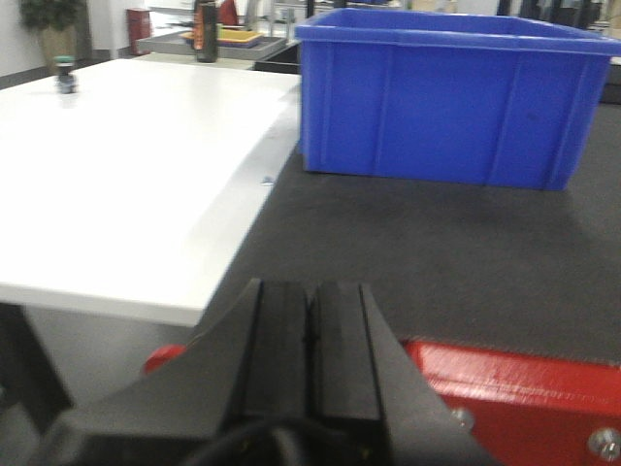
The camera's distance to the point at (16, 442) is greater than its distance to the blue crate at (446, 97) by 20.4 inches.
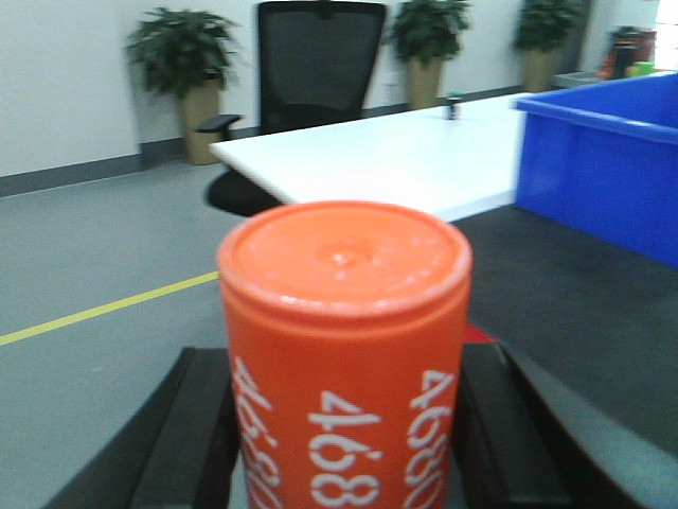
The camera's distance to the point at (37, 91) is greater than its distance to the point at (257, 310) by 112.0 inches.
